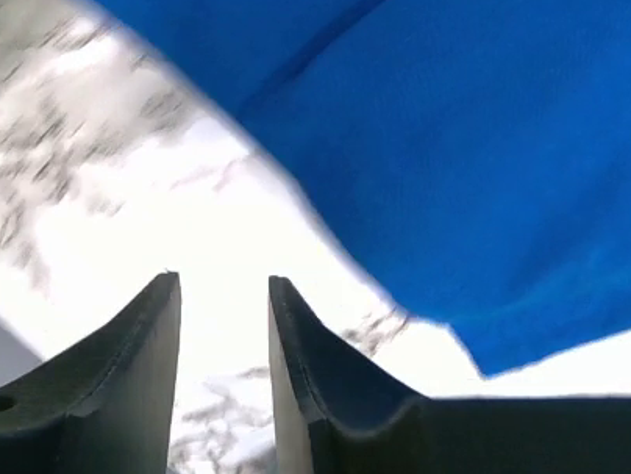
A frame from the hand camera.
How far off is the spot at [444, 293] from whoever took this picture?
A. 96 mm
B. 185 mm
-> B
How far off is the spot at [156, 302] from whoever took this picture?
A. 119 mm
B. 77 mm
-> A
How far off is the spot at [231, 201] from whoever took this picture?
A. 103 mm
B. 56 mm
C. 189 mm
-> C
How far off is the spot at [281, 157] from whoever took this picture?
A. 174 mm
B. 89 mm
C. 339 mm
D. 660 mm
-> A
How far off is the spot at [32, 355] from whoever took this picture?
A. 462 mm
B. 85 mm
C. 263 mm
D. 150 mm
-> C
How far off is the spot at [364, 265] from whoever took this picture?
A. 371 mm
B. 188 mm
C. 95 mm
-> B
